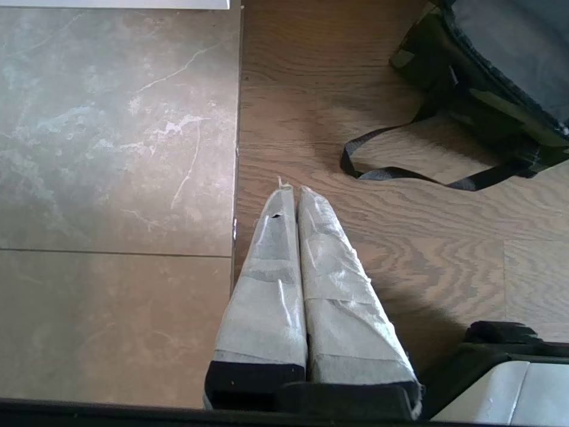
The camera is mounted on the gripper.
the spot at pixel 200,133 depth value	64.6 cm.
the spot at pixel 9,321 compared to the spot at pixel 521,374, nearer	The spot at pixel 521,374.
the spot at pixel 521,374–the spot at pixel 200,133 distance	54.0 cm.
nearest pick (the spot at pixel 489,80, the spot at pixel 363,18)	The spot at pixel 489,80.
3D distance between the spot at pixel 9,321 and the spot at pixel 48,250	13.2 cm.
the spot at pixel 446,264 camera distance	64.1 cm.
